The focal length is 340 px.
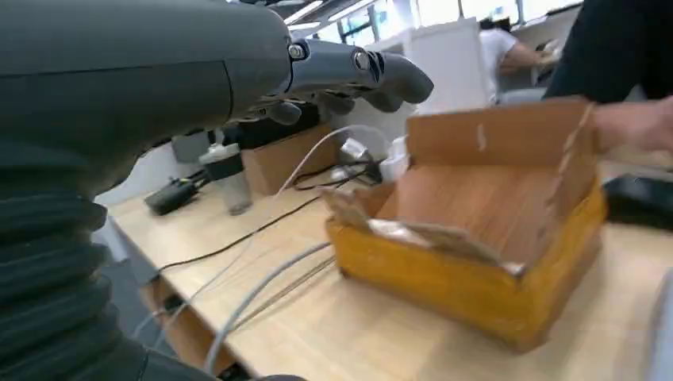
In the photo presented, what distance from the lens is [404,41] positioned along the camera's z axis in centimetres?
51.2

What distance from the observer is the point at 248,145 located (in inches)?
31.31

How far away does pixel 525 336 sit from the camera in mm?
220
